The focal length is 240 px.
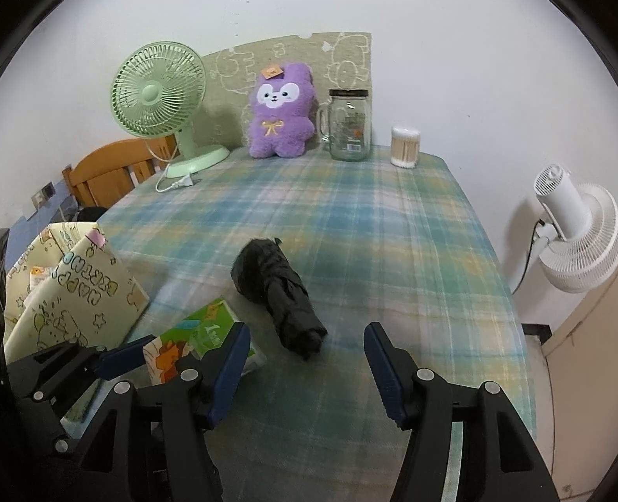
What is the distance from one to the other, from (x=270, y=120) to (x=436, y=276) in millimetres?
407

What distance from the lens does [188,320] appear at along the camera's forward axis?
0.137m

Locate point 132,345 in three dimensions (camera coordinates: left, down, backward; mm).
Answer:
(117, 60, -118)

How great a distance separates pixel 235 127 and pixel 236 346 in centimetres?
60.3

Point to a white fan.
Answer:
[574, 239]

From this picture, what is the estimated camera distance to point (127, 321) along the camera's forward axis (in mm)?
166

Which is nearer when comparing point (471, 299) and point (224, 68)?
point (471, 299)

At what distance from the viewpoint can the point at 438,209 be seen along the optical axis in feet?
0.949

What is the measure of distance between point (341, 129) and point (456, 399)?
0.430 meters

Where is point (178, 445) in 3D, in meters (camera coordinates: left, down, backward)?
(0.034, 0.049, -0.040)

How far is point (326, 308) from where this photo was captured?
0.184 m

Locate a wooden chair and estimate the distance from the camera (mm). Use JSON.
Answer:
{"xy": [112, 173], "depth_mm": 687}

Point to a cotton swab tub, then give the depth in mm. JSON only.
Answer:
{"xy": [404, 148], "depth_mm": 384}

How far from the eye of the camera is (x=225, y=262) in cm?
23.5

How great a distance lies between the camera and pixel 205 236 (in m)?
0.274

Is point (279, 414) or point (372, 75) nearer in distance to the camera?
point (279, 414)

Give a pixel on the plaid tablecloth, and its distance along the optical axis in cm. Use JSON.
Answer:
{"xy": [386, 239], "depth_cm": 24.4}

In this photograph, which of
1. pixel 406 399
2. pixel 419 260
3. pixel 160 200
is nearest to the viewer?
pixel 406 399

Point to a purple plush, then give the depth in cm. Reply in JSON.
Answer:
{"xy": [280, 114], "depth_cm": 41.4}

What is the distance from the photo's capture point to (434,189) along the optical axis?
0.335 m

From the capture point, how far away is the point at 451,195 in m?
0.319

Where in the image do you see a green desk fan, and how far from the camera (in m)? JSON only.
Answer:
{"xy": [158, 95], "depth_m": 0.312}

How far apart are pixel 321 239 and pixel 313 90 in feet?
1.186
